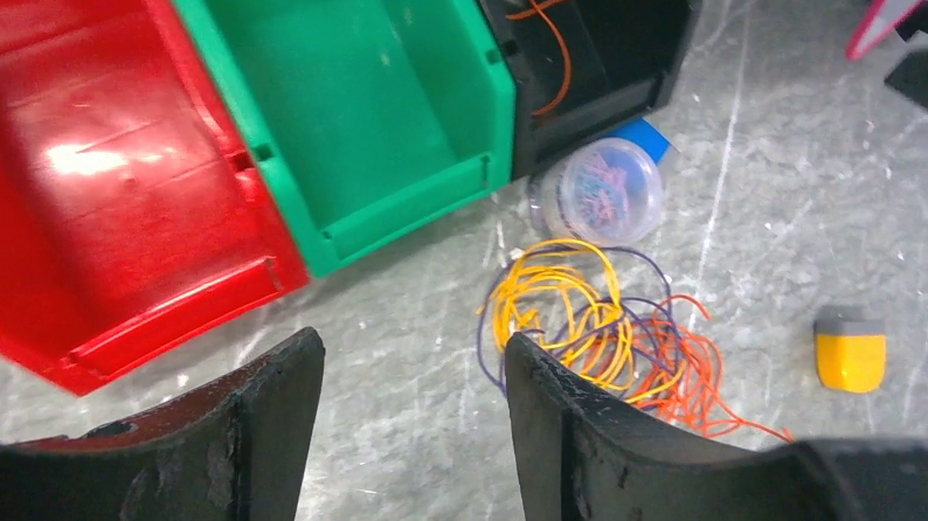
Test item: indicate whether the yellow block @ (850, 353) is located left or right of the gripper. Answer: To line up with the yellow block @ (850, 353), the gripper must shift right.
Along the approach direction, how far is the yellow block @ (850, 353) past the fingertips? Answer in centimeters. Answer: In the pointing direction, the distance still to close between the jaws and the yellow block @ (850, 353) is 10.8cm.
